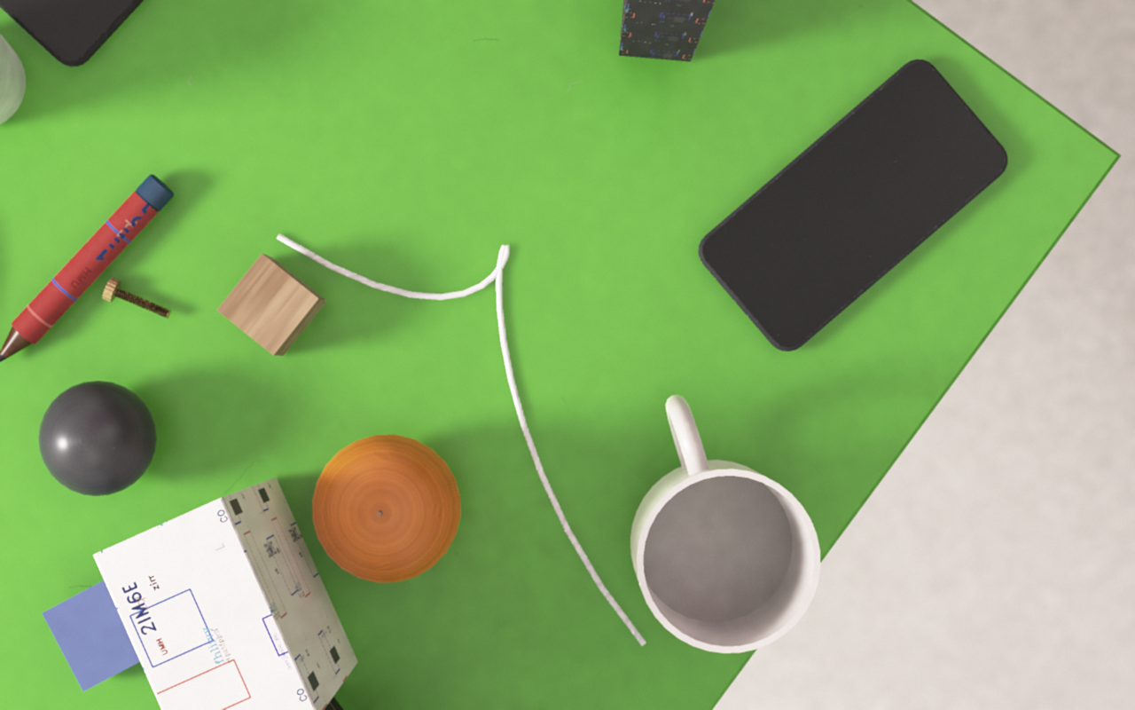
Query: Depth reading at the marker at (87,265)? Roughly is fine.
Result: 104 centimetres
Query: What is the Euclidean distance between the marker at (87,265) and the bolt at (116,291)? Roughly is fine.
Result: 2 centimetres
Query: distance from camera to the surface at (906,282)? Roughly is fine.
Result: 105 centimetres
